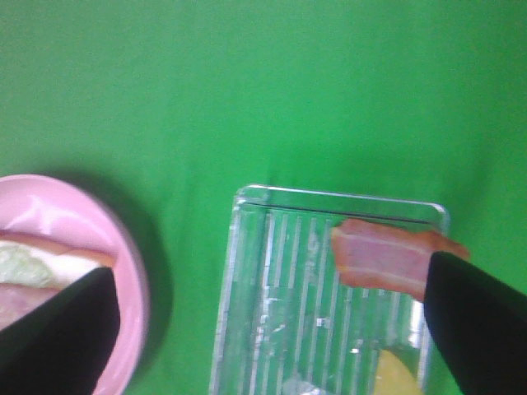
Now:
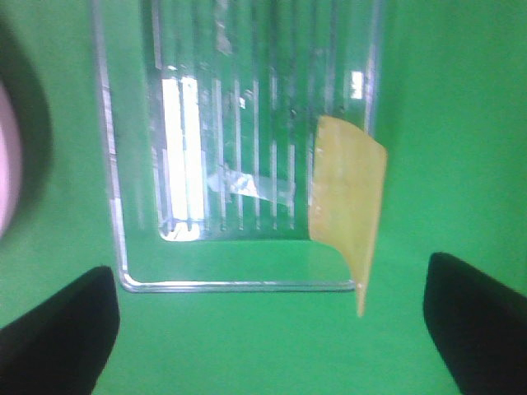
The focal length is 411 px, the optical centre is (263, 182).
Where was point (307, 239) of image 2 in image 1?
out of view
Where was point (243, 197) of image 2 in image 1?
out of view
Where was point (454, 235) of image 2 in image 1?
out of view
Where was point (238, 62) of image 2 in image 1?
[320, 293]
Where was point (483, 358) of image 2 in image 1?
on the gripper
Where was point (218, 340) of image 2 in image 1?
out of view
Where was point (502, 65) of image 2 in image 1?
out of view
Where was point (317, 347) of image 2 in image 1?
out of view
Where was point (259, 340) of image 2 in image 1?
out of view
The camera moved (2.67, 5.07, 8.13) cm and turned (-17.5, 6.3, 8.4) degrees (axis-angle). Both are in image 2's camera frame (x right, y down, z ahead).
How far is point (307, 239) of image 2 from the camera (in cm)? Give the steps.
In image 1: out of view, so can't triangulate
Depth by eye ≈ 26.7 cm
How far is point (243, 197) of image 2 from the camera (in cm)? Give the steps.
In image 1: out of view, so can't triangulate
Depth by eye ≈ 26.1 cm
